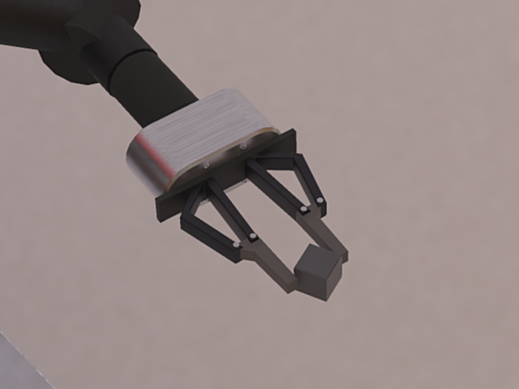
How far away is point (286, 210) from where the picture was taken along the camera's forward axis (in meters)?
1.369

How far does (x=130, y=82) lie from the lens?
143.3 centimetres

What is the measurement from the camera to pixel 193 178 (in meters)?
1.371

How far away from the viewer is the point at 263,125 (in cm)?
139.0

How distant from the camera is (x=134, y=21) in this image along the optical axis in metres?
1.514

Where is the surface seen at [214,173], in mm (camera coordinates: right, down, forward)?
(-34, -16, 1374)

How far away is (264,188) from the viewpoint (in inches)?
54.34

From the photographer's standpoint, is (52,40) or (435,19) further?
(435,19)

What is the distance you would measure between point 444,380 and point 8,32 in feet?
3.350

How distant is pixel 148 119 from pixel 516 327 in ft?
3.407

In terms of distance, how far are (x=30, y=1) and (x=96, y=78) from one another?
0.084 m

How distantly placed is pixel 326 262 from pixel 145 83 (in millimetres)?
227

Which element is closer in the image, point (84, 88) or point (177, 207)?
point (177, 207)

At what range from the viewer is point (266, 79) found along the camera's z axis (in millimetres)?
2664

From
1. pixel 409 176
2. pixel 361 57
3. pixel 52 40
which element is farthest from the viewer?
pixel 361 57

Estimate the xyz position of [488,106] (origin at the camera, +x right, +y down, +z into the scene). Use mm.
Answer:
(332, -127, 2614)

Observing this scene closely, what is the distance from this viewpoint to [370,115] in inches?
102.69

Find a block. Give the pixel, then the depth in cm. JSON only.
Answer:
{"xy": [318, 271], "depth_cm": 130.5}
